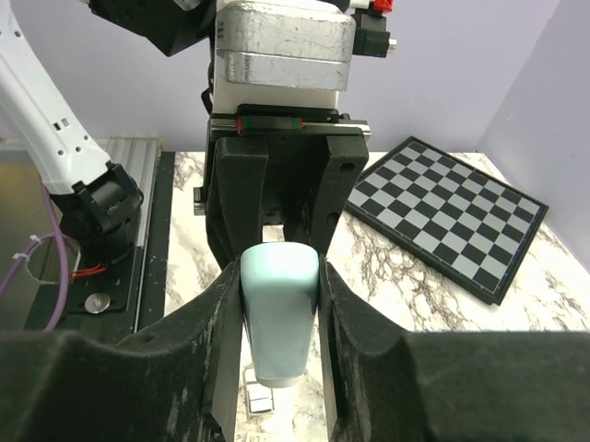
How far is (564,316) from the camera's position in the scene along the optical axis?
0.558 m

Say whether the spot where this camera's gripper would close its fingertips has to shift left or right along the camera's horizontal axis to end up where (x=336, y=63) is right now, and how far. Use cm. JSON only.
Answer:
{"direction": "right", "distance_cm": 1.9}

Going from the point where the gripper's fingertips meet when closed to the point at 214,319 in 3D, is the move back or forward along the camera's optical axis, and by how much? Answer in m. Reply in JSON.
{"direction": "back", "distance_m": 0.056}

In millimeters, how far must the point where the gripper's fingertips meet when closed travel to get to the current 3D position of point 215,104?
80

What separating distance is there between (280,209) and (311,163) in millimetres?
46

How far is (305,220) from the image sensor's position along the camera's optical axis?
201mm

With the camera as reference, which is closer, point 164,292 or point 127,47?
point 164,292

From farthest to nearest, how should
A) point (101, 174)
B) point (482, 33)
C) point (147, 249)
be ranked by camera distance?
1. point (482, 33)
2. point (147, 249)
3. point (101, 174)

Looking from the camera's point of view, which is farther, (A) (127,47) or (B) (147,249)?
(A) (127,47)

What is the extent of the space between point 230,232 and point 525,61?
835mm

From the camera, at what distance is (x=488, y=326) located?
52.7 centimetres

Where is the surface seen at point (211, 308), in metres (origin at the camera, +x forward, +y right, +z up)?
(0.096, -0.023, -0.023)

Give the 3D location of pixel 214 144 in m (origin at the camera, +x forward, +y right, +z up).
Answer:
(0.171, -0.039, 0.037)

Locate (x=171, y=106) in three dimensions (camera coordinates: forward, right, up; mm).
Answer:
(683, -240, 221)

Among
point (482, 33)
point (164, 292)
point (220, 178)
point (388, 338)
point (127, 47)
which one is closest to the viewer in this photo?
point (388, 338)

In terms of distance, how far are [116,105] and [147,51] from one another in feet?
0.403

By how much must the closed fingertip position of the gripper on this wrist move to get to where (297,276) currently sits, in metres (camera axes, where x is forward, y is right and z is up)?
(-0.028, 0.006, 0.002)

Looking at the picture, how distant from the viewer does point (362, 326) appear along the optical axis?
3.24 inches

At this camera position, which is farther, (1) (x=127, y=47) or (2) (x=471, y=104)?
(2) (x=471, y=104)

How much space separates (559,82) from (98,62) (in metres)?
0.838

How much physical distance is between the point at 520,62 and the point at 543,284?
46.7cm

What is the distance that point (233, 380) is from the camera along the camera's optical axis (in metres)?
0.118

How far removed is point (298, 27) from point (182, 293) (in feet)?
1.477

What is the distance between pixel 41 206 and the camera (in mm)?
565

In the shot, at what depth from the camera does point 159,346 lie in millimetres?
68

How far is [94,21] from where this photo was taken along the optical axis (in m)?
0.561

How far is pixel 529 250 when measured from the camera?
2.136ft
